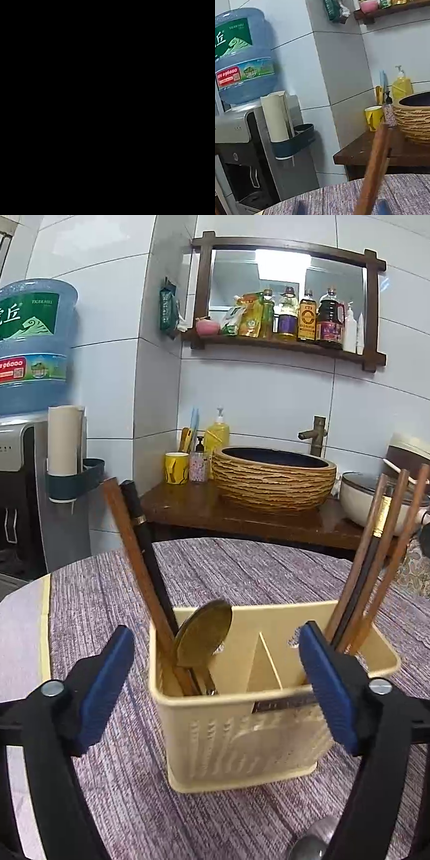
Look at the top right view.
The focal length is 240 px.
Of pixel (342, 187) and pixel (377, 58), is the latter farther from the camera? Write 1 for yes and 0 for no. 1
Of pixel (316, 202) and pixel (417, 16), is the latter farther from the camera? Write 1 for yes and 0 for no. 1
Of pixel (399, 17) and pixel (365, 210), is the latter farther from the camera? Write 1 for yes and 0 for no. 0
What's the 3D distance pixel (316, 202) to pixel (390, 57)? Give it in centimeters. 83.6
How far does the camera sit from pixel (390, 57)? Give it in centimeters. 113.0
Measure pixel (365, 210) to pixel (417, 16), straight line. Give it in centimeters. 106.9
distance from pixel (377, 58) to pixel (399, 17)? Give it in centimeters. 24.4
